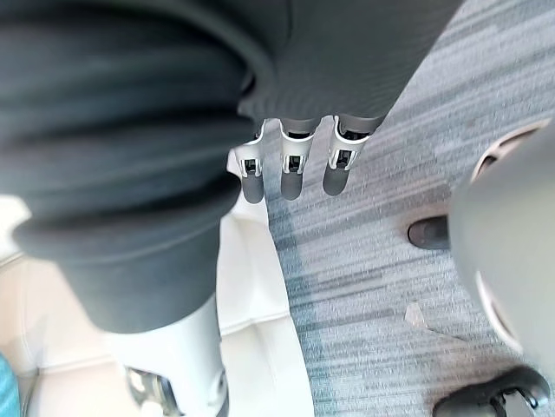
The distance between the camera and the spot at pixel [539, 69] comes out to fifty centimetres.
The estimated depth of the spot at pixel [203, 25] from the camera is five centimetres.
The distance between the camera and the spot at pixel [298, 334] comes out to sixty-two centimetres.
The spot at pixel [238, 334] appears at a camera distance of forty centimetres.
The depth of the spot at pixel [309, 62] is seven centimetres.
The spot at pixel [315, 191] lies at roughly sixty-five centimetres from the camera.
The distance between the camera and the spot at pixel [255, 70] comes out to six centimetres.
